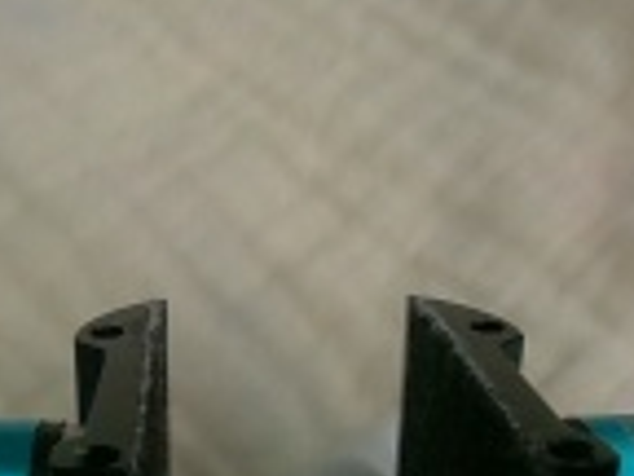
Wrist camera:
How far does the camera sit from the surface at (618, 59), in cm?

17.3 centimetres

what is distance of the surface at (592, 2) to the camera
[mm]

181 millimetres

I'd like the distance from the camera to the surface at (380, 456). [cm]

10.2 centimetres

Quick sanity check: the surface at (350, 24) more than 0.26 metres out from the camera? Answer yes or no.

no

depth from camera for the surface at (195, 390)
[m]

0.124 metres

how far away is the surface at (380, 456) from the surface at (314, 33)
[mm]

86 millimetres

